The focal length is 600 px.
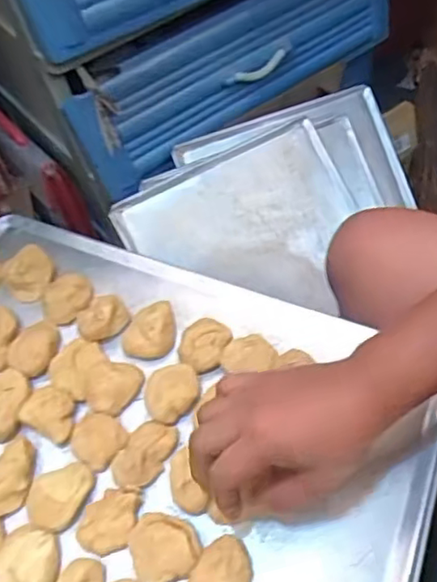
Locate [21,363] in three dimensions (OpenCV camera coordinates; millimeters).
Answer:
(-160, 58, 522)

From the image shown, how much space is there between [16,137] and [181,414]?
27.80 inches

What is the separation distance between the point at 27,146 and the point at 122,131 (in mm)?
208

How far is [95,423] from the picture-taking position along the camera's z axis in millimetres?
482

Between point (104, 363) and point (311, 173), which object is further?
point (311, 173)

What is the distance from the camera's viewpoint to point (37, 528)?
0.446 metres

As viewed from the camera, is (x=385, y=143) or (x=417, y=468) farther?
(x=385, y=143)

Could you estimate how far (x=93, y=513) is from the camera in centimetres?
45.2

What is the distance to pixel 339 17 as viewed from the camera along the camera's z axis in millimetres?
929

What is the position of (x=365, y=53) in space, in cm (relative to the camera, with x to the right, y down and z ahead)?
(26.0, -42.2, 102.5)

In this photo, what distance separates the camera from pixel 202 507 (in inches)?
17.51

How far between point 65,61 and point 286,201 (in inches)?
14.24

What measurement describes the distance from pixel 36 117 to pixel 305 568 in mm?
865

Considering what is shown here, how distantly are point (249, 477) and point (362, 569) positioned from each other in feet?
0.383

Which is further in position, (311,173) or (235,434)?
(311,173)

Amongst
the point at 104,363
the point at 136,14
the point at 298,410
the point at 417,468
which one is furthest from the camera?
the point at 136,14

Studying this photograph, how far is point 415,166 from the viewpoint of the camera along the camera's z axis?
108.1 centimetres

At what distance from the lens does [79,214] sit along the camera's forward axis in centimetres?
105.7

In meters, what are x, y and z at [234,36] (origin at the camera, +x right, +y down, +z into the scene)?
(0.024, -0.377, 0.873)

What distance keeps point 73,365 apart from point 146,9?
0.482 meters

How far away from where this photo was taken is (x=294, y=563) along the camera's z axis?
1.394ft

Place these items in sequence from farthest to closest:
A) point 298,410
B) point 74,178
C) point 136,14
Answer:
point 74,178 → point 136,14 → point 298,410

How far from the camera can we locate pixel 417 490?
443mm
